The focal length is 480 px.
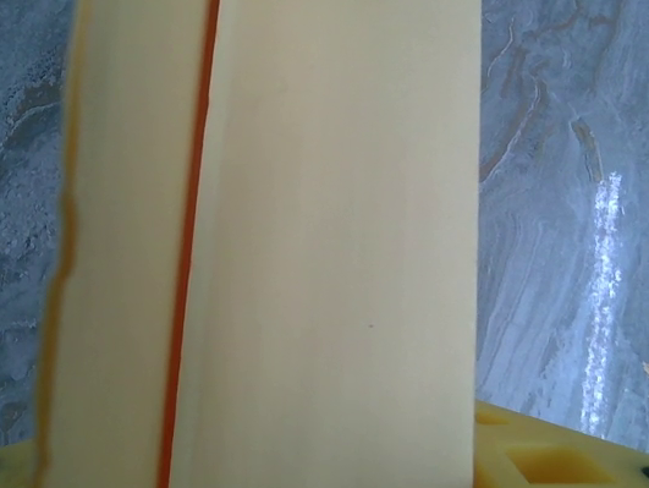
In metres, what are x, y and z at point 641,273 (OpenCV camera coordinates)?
(0.108, 0.010, 0.167)

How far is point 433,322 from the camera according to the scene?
0.061 metres

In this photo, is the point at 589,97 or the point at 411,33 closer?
the point at 411,33

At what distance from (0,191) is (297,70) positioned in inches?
6.54

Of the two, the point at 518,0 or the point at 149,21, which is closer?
the point at 149,21

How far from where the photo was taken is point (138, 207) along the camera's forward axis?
57mm

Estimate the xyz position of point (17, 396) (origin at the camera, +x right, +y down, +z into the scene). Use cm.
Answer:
(-10.8, 5.4, 16.3)

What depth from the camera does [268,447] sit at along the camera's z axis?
56 mm

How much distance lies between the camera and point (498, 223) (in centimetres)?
17.1

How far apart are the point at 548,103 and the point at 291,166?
15.2 centimetres

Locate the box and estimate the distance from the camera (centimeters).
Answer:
(325, 253), 6.0 centimeters

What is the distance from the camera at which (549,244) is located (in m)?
0.169

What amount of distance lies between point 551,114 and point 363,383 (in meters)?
0.157

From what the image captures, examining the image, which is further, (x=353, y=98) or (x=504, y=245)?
(x=504, y=245)

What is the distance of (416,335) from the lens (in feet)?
0.199

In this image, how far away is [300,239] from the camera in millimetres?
60

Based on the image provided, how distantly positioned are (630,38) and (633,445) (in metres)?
0.145

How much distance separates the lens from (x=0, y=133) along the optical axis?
0.596 feet
